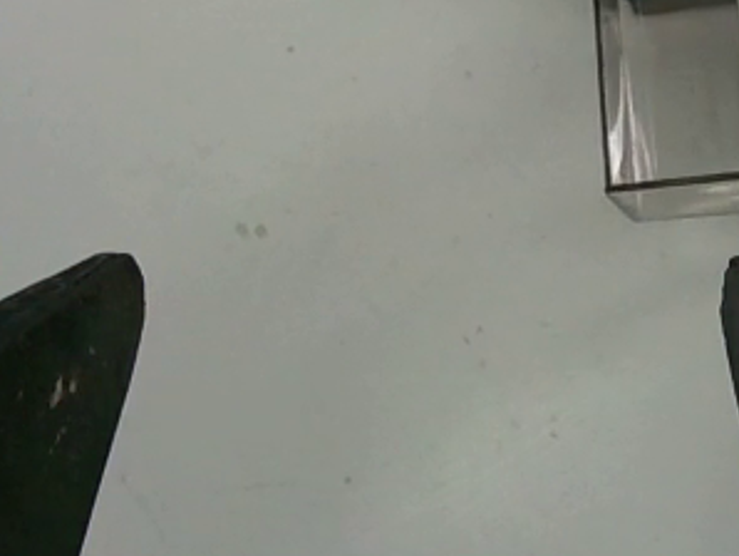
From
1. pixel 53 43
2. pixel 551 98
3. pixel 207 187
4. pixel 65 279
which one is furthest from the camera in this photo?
pixel 53 43

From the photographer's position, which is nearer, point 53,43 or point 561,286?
point 561,286

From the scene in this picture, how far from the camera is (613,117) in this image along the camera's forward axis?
315 mm

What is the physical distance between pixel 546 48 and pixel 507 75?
0.024m

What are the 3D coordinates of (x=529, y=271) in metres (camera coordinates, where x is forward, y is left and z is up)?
(0.452, -0.075, 0.003)

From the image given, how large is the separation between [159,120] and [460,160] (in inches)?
6.85

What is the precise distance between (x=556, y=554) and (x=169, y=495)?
0.195m

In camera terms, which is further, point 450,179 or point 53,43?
point 53,43

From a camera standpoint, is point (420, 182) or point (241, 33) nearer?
point (420, 182)

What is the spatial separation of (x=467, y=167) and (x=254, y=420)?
163mm

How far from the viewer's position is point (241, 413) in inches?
19.59

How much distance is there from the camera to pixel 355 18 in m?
0.501

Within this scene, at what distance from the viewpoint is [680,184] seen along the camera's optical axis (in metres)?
0.283

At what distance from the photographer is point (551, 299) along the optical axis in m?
0.447

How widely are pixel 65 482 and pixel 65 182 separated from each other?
1.477ft

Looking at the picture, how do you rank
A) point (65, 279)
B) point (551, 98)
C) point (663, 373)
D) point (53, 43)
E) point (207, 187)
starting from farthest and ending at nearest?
1. point (53, 43)
2. point (207, 187)
3. point (551, 98)
4. point (663, 373)
5. point (65, 279)

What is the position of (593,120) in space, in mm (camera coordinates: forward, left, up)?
(449, -107, 75)

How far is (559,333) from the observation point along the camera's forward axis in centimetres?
44.4

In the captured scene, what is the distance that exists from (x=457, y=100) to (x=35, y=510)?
380 mm

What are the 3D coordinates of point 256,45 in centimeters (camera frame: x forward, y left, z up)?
(52.1, 6.1, 12.5)

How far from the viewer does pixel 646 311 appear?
1.411ft

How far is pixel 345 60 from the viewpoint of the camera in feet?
1.643

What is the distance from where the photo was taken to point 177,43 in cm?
54.0
